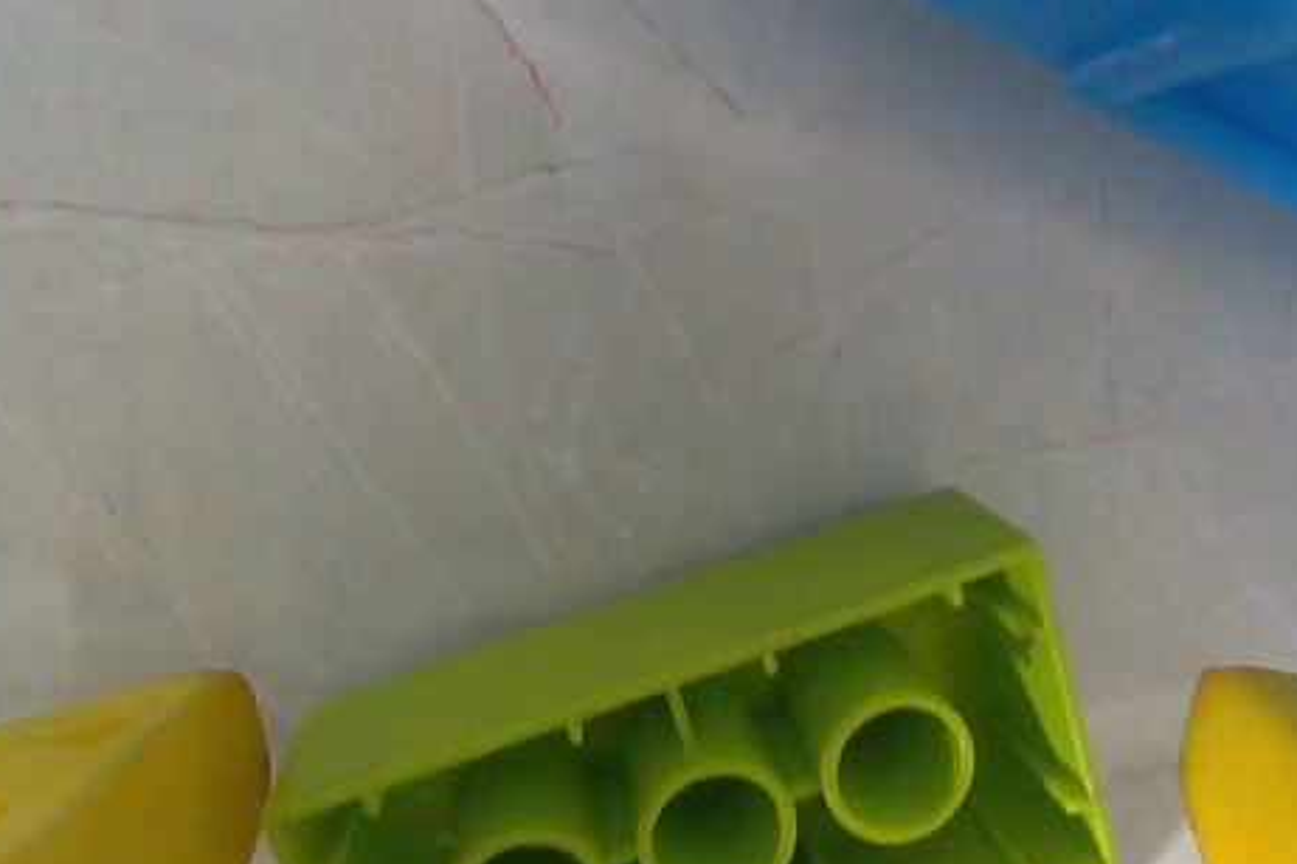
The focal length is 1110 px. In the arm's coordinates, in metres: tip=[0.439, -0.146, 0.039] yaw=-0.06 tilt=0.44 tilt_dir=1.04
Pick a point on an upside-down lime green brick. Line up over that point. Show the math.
Upside-down lime green brick: pixel (699, 766)
Going straight down, the gripper lands at: (722, 734)
Gap right in the image ≈ -0.003 m
Gap up in the image ≈ -0.001 m
Image right, in the arm's axes = (cos(yaw), sin(yaw)) = (cos(-0.06), sin(-0.06)) = (0.998, -0.060)
Image up, in the arm's axes = (-sin(yaw), cos(yaw)) = (0.060, 0.998)
Move = gap right × image right + gap up × image up = -0.003 × (0.998, -0.060) + (-0.001) × (0.060, 0.998) = (-0.003, -0.001) m
Goal = tip + move = (0.439, -0.146) + (-0.003, -0.001) = (0.436, -0.147) m
Distance to move = √((-0.003)² + (-0.001)²) = 0.003 m
Already lined up (within 0.02 m)? 0.003 < 0.02, so yes
